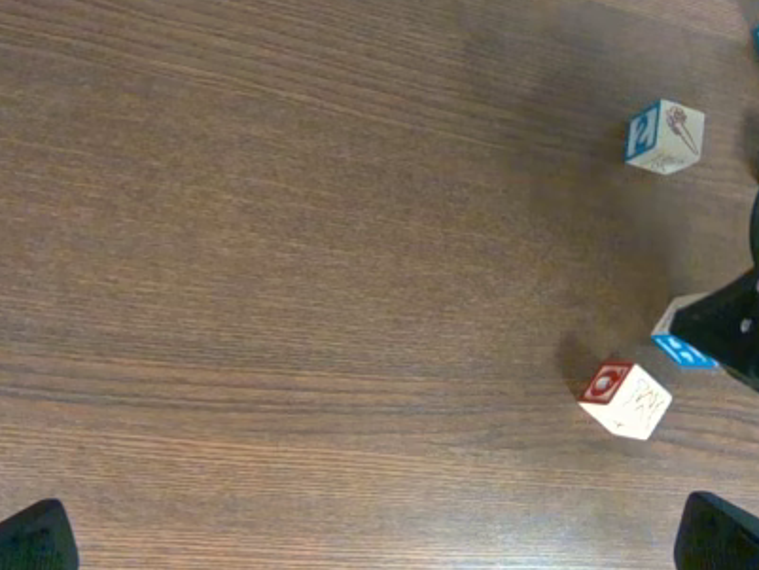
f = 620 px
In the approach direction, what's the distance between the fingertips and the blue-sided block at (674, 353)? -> Approx. 24.6 centimetres
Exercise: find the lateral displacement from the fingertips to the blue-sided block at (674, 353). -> Right 17.5 centimetres
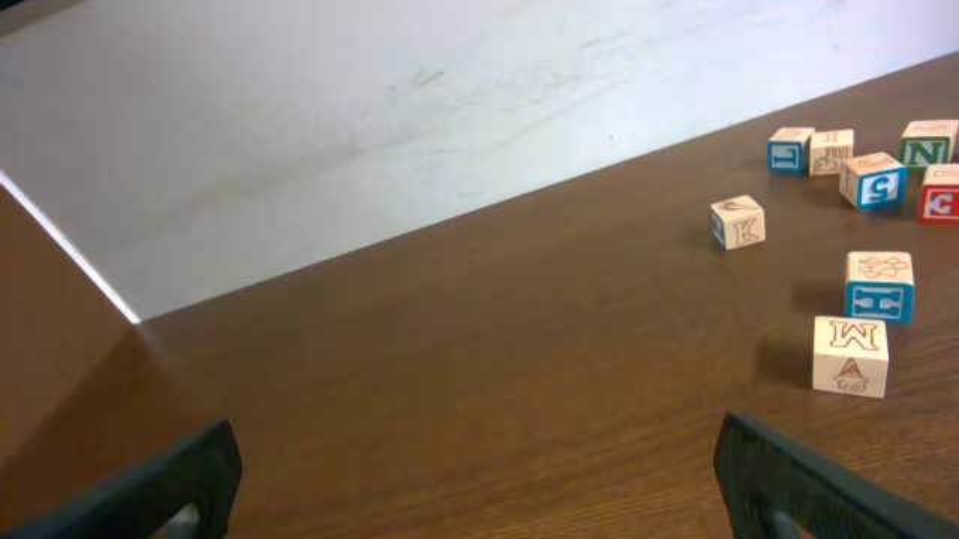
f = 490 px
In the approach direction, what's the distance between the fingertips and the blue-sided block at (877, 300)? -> Approx. 17.6 centimetres
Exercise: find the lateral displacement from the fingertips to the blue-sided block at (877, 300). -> Right 23.3 centimetres
